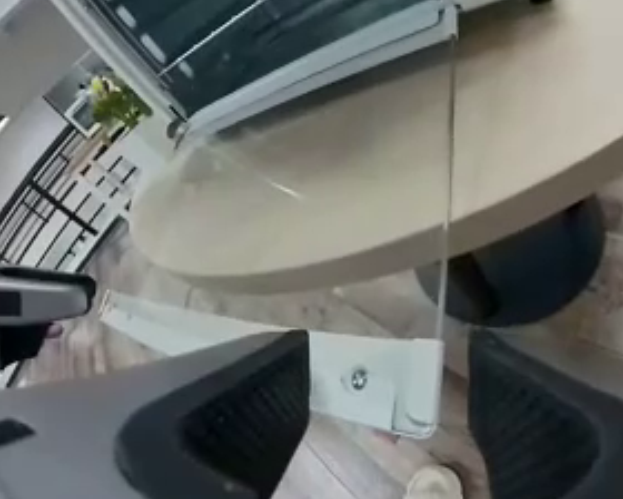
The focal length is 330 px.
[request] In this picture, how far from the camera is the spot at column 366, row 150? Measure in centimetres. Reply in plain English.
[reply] The spot at column 366, row 150 has a depth from the camera of 17.9 centimetres.
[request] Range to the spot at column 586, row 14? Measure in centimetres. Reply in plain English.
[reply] The camera sees the spot at column 586, row 14 at a depth of 11.9 centimetres.
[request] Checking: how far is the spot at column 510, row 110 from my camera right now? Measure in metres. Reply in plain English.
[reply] The spot at column 510, row 110 has a depth from the camera of 0.126 metres.
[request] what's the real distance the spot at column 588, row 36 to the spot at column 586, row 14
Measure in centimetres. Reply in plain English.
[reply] The Euclidean distance from the spot at column 588, row 36 to the spot at column 586, row 14 measures 2.8 centimetres.
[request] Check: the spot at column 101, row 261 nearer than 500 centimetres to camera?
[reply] Yes.
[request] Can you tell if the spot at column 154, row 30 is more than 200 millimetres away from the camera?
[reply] Yes.
